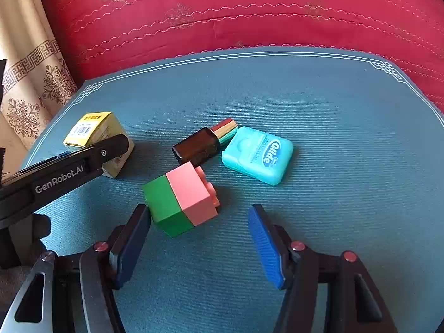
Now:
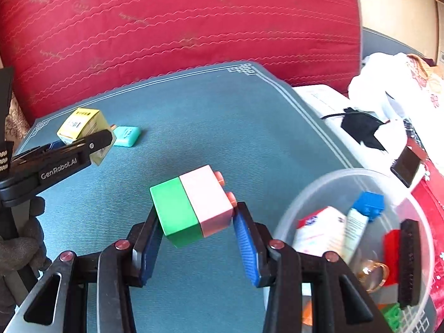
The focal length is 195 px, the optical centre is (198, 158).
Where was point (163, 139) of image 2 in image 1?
[336, 181]
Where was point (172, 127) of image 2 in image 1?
[344, 152]
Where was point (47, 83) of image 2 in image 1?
[105, 36]
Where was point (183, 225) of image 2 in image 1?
moved
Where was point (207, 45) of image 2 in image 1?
[336, 21]
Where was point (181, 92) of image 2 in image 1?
[328, 81]
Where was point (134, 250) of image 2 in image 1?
on the gripper
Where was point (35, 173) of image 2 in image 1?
on the gripper
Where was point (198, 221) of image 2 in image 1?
moved
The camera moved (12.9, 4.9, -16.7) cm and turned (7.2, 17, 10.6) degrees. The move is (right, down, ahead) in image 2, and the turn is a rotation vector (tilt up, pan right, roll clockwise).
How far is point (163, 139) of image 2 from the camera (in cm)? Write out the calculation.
In image 1: (336, 181)
Lens distortion: too large to triangulate
Depth ~ 31.7 cm
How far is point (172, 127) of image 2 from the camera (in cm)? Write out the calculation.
In image 1: (344, 152)
Lens distortion: too large to triangulate
Depth ~ 33.8 cm
